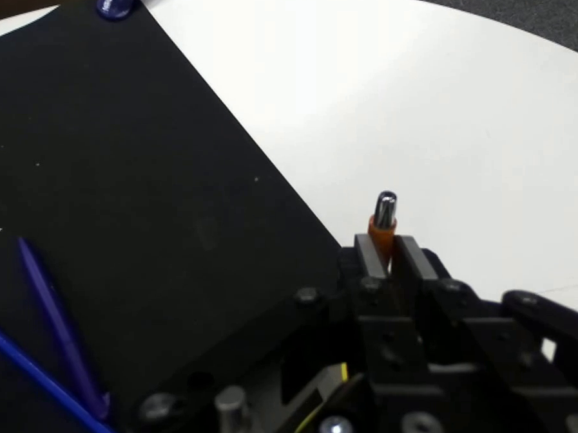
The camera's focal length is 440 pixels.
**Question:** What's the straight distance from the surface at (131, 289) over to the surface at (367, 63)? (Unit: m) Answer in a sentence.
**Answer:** The distance from the surface at (131, 289) to the surface at (367, 63) is 0.283 m.

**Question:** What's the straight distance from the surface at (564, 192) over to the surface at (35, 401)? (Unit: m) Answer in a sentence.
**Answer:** The distance from the surface at (564, 192) to the surface at (35, 401) is 0.435 m.

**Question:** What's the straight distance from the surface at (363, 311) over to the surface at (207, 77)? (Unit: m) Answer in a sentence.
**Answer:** The distance from the surface at (363, 311) to the surface at (207, 77) is 0.324 m.

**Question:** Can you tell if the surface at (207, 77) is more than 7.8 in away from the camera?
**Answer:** yep

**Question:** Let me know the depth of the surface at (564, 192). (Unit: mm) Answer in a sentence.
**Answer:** The range from the camera to the surface at (564, 192) is 379 mm.

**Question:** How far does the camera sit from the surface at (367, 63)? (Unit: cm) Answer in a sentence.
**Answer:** The depth of the surface at (367, 63) is 40.6 cm.

